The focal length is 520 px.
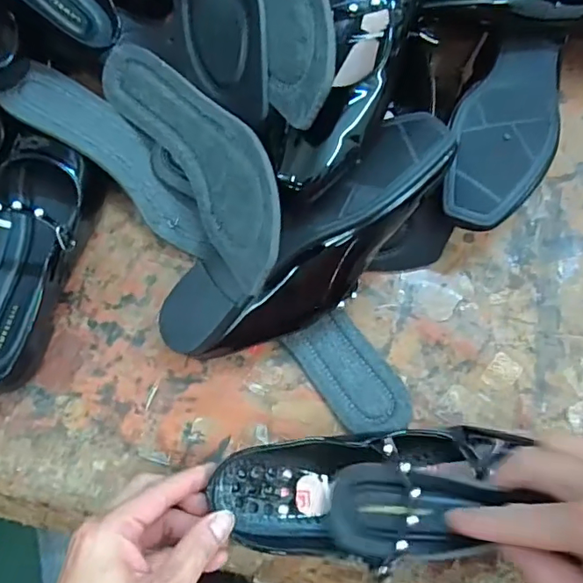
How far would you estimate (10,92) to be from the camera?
39.9 centimetres

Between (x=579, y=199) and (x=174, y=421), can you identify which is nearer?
(x=174, y=421)

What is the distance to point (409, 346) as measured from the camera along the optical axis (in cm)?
40.2

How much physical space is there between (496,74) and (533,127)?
58mm

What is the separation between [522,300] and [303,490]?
22.0 centimetres

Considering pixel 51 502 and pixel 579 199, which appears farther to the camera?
pixel 579 199

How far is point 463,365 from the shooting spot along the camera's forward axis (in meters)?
0.395

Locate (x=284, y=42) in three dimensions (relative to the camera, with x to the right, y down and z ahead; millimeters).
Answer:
(-5, -161, 339)

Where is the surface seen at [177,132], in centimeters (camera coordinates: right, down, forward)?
(-8.6, -12.1, 39.7)

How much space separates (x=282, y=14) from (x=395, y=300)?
21.8 cm

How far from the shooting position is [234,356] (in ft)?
1.317

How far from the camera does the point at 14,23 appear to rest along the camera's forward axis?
38.2cm

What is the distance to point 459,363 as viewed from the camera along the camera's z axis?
0.396 meters

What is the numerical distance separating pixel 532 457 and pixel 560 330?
0.138m

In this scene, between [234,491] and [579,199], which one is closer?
[234,491]

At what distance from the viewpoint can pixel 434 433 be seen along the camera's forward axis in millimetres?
352

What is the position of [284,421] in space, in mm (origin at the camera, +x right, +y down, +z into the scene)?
(-5, 96, 385)

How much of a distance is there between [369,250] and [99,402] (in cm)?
22.9

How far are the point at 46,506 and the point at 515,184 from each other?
0.409 meters

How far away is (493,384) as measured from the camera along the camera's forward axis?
1.275 feet

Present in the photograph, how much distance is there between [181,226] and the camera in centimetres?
41.7
